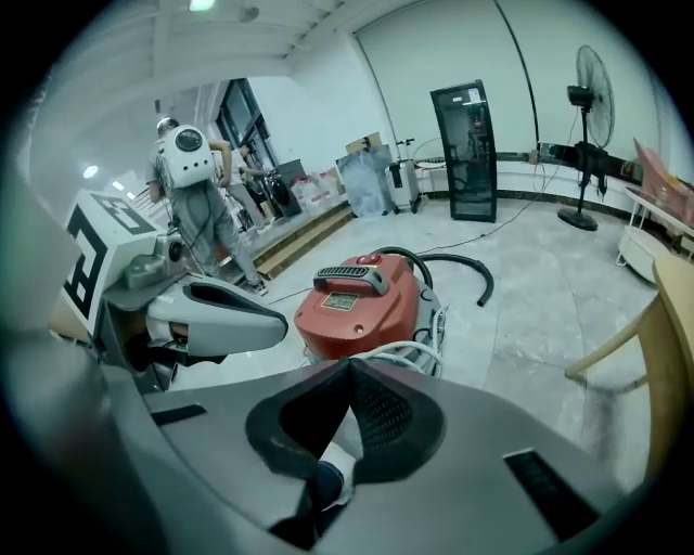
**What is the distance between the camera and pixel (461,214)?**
47.2 inches

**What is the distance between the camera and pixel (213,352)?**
3.3 inches

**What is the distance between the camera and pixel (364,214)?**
83.2 inches

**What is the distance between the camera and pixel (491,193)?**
36.5 inches

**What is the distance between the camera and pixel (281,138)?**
101.4 inches

